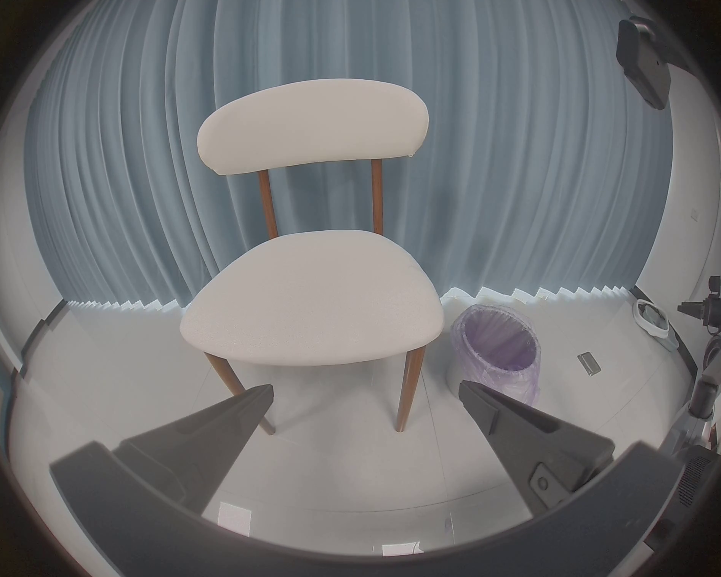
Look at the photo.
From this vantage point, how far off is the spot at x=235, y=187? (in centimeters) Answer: 49.5 centimeters.
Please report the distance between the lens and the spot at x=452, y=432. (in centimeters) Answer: 44.4 centimeters.
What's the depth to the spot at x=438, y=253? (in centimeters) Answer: 77.6 centimeters.
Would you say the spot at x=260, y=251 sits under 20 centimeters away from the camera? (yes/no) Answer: No.
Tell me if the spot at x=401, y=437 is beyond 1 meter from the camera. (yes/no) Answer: No.
